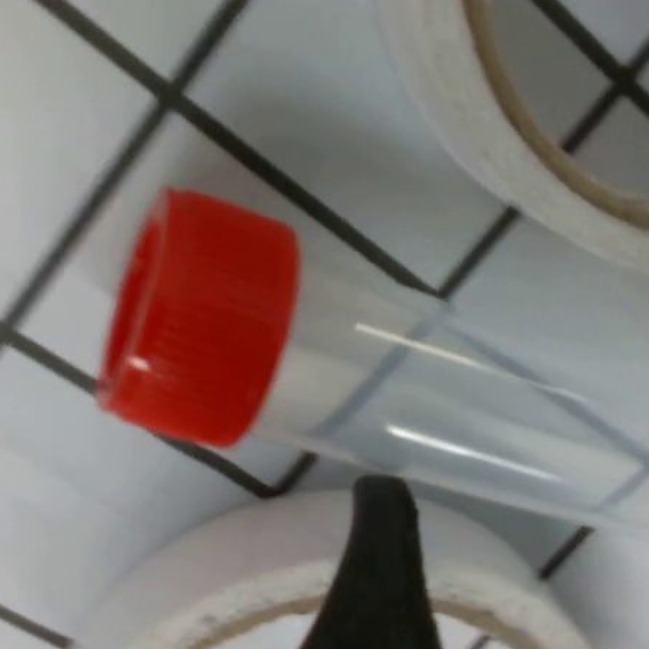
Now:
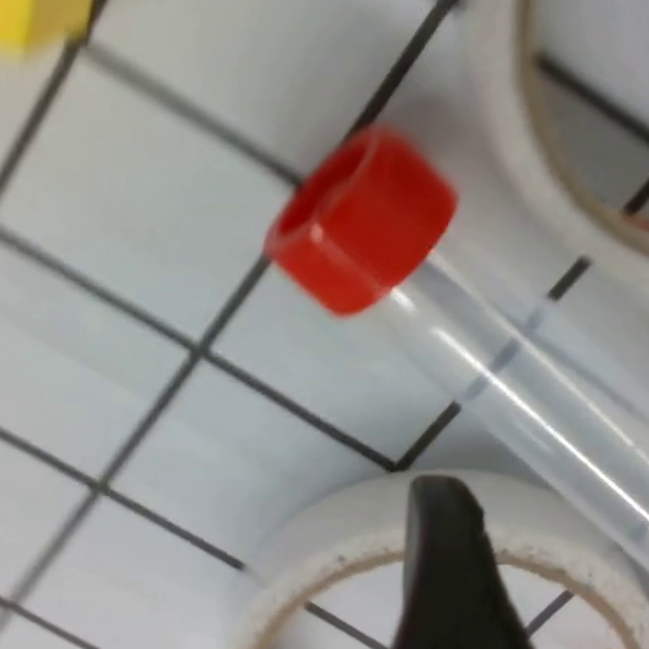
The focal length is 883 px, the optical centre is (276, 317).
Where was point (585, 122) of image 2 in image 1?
[518, 31]
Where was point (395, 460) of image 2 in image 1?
[269, 483]
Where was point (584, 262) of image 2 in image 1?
[510, 216]
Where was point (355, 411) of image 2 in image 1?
hidden
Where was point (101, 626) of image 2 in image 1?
out of view
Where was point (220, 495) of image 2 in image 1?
[32, 542]
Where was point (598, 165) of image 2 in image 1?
[532, 88]
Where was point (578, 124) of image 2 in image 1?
[510, 32]
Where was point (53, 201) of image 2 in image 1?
out of view
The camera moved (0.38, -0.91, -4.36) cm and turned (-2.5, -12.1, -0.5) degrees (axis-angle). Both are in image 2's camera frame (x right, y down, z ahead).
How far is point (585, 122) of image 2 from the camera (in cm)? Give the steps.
Same point in image 1: (518, 31)
Lens distortion: small
Corrected for the turn = (518, 31) rotated by (2.5, 12.1, 0.5) degrees = (743, -36)
Parallax in x = 743 − 585 = 158 px
Pixels from centre = 743 − 276 = 467 px
Depth = (focal length × move right − pixels from centre × move ahead) / parallax = (883 × 0.38 − 467 × (-4.36)) / 158 = (335.54 − (-2036.12)) / 158 = 2371.66 / 158 = 15.0 cm
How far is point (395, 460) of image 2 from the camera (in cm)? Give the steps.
Same point in image 1: (269, 483)
Lens distortion: small
Corrected for the turn = (269, 483) rotated by (2.5, 12.1, 0.5) degrees = (456, 447)
Parallax in x = 456 − 395 = 61 px
Pixels from centre = 456 − 276 = 180 px
Depth = (focal length × move right − pixels from centre × move ahead) / parallax = (883 × 0.38 − 180 × (-4.36)) / 61 = (335.54 − (-784.8)) / 61 = 1120.34 / 61 = 18.4 cm
